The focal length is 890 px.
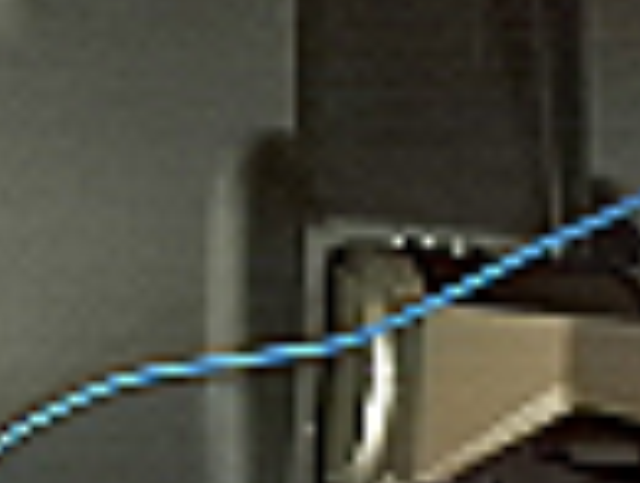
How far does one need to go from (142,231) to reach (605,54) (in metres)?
0.31

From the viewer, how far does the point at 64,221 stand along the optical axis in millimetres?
416

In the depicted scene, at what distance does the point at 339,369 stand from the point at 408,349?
41mm

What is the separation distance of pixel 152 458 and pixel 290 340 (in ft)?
0.28

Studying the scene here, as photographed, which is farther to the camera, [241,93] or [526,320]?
[241,93]

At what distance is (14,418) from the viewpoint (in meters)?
0.40

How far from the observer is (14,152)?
1.363 ft

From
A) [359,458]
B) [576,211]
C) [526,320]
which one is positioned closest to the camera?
[526,320]

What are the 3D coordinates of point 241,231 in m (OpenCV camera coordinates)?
(-0.037, -0.004, 0.435)

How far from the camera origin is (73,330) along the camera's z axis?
41.0cm

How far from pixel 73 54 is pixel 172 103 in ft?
0.16

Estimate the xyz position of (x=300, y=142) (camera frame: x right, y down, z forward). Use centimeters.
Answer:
(-1.0, -5.3, 48.9)

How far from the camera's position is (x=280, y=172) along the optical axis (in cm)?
44.3

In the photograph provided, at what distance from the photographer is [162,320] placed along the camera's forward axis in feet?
1.38

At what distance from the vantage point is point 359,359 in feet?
1.26

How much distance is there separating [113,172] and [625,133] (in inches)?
12.36

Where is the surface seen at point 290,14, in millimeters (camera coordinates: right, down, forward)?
(-14, -115, 466)

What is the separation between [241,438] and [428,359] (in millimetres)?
116

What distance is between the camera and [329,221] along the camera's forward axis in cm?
49.1

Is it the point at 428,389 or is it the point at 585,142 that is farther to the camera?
the point at 585,142

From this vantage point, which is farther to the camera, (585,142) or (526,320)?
(585,142)

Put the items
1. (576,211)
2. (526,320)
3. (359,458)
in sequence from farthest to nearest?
1. (576,211)
2. (359,458)
3. (526,320)

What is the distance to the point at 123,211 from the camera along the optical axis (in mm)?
424
